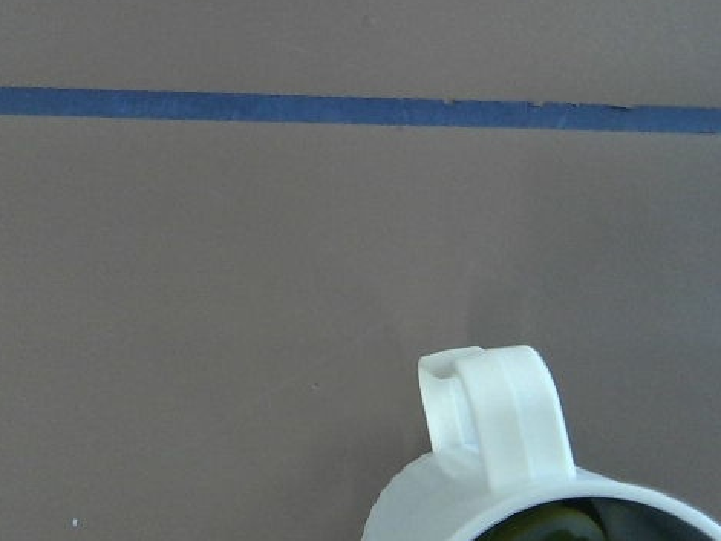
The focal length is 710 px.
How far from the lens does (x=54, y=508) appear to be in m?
0.234

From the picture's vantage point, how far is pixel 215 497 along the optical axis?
0.240 metres

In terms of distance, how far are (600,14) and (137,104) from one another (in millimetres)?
171

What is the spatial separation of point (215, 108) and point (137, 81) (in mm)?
29

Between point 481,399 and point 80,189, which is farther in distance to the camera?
point 80,189

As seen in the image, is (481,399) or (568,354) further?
(568,354)

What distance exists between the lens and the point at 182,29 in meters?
0.250

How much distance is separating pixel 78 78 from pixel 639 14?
0.669 feet

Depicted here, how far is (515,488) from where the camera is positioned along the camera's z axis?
172 mm

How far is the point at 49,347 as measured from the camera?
237 millimetres

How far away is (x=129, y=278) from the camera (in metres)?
0.242

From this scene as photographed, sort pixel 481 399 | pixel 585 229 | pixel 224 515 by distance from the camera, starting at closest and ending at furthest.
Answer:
pixel 481 399, pixel 224 515, pixel 585 229

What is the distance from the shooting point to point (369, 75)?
256 mm

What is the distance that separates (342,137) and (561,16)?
9.3 centimetres

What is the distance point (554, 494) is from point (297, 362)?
103mm

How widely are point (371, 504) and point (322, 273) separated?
0.082m

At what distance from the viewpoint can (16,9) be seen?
9.62 inches

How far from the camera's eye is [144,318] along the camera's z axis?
9.50 inches

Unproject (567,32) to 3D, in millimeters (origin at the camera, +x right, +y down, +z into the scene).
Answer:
(75, -87, 264)

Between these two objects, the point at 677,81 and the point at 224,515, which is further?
the point at 677,81

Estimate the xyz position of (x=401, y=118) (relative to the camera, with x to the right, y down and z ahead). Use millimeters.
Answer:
(15, -54, 256)

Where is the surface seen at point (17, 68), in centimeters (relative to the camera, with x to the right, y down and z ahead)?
(-11.9, -7.0, 24.3)

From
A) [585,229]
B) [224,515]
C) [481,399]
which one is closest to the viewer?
[481,399]
